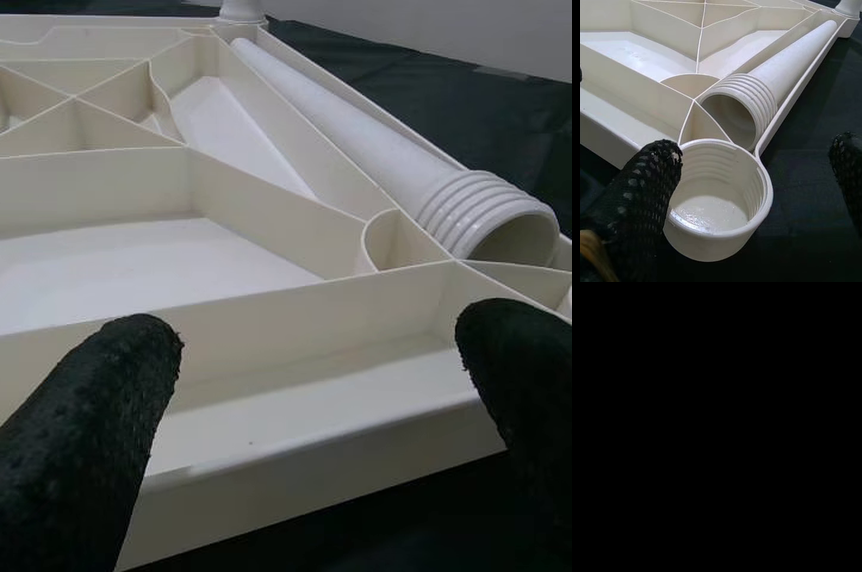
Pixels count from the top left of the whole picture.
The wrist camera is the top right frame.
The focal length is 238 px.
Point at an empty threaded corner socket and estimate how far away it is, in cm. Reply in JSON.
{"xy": [717, 197], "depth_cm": 15.4}
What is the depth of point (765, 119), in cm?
16.3
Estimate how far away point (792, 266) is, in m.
0.14
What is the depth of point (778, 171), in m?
0.19
